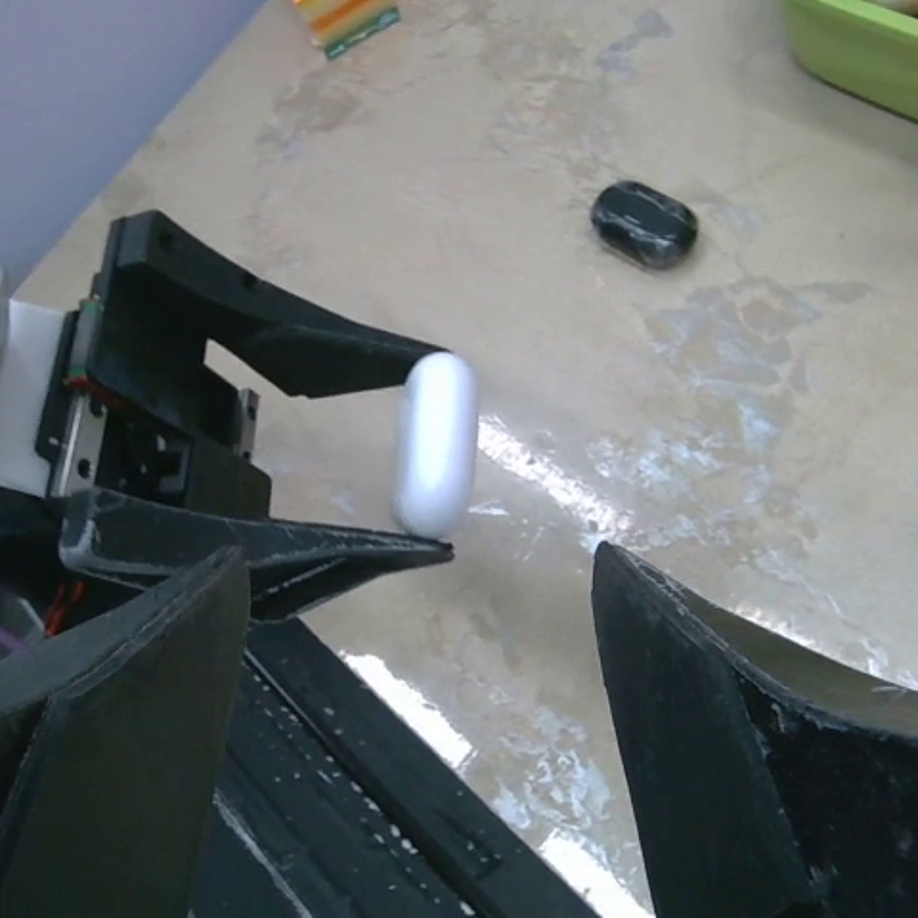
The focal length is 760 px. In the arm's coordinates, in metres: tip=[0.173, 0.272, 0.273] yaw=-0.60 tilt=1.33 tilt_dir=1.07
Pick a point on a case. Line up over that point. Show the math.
Case: pixel (435, 444)
Spot straight below the gripper: (605, 713)
Offset right in the picture: about -0.023 m
Offset up in the picture: about 0.065 m
Picture right, in the arm's axes = (cos(yaw), sin(yaw)) = (cos(-0.60), sin(-0.60)) = (0.825, -0.565)
Picture up, in the arm's axes = (-sin(yaw), cos(yaw)) = (0.565, 0.825)
Move = offset right * picture right + offset up * picture up = -0.023 * (0.825, -0.565) + 0.065 * (0.565, 0.825) = (0.018, 0.067) m
Goal = tip + move = (0.173, 0.272) + (0.018, 0.067) = (0.191, 0.339) m
Distance to move = sqrt(0.018^2 + 0.067^2) = 0.069 m
Lined up to begin with (within 0.02 m)? 0.069 >= 0.02, so no
